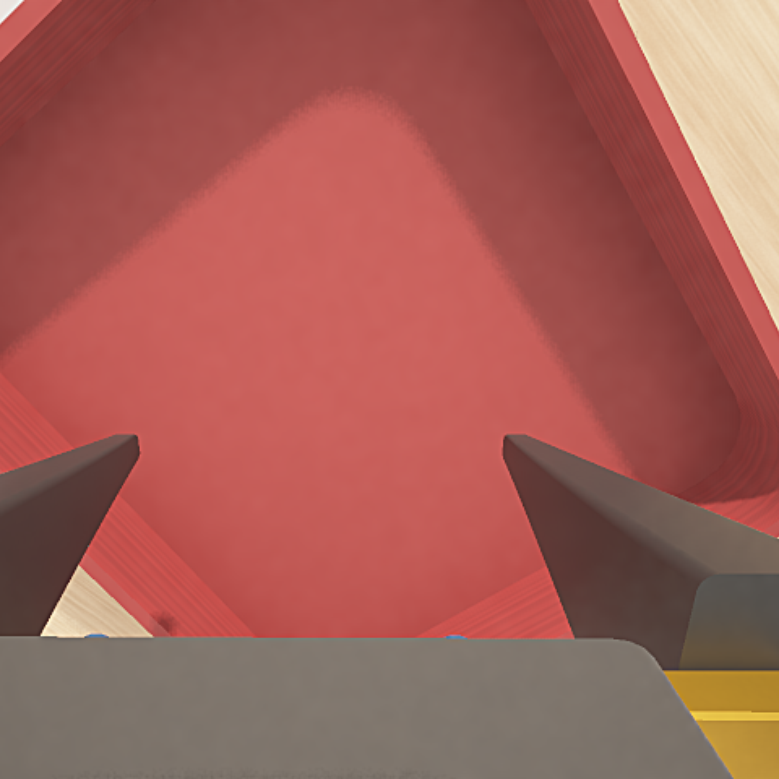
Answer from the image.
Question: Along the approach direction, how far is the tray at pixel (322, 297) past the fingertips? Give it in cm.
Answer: 6.5 cm.

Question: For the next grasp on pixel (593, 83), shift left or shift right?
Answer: Right.

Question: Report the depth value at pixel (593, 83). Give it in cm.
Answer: 14.9 cm.

